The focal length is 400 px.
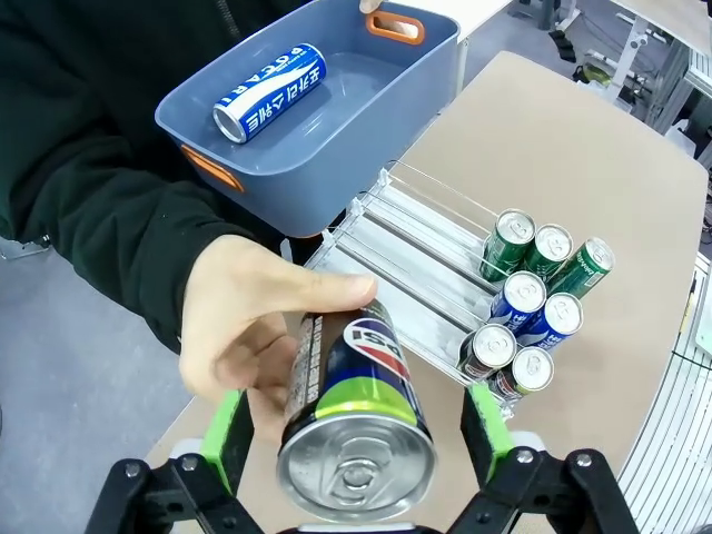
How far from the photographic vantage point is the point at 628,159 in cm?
68.2

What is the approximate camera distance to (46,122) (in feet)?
0.965

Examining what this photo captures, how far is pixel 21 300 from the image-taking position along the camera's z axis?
1646 mm

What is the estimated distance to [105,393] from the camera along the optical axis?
1.428 m

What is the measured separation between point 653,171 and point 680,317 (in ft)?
1.066

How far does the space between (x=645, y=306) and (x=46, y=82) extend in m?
0.895

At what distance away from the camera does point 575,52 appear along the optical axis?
7.126 ft

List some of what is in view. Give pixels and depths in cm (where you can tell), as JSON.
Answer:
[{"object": "dispenser lanes", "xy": [412, 238], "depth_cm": 63.3}, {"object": "green band", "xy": [354, 389]}]

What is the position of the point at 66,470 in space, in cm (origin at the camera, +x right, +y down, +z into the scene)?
(-129.3, 88.8, 127.0)

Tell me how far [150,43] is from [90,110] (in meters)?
0.101

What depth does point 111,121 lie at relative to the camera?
0.363 metres

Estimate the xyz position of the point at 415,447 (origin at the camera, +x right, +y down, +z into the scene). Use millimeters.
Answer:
(16, 50, 103)

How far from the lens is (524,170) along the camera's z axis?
0.680 m

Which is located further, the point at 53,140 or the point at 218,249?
the point at 53,140

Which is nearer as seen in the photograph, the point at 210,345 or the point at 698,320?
the point at 210,345

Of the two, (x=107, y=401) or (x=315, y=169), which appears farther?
(x=107, y=401)

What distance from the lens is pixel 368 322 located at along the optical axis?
0.527 feet

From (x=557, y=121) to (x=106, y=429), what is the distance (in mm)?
1889
